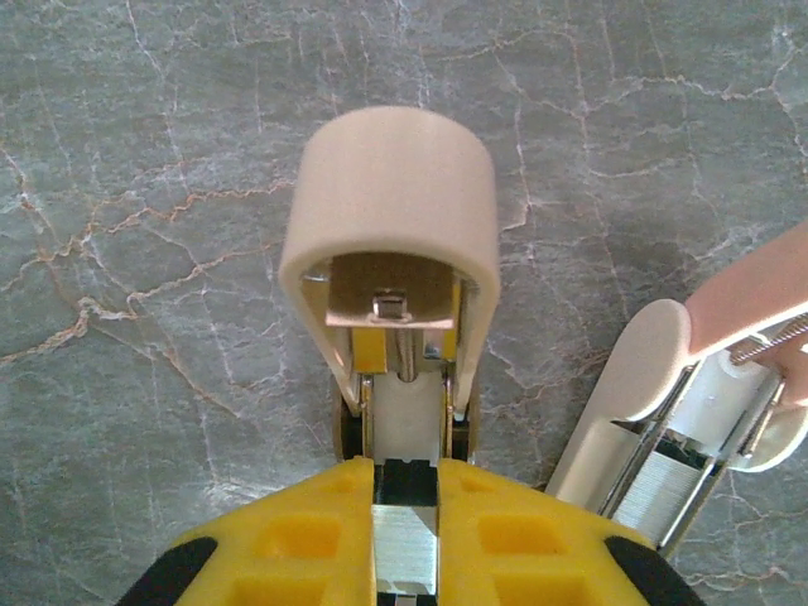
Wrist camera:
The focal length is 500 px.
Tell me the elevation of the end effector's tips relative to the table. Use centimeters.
2.3 cm.
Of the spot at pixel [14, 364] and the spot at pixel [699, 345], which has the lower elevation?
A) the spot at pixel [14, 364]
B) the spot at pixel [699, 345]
A)
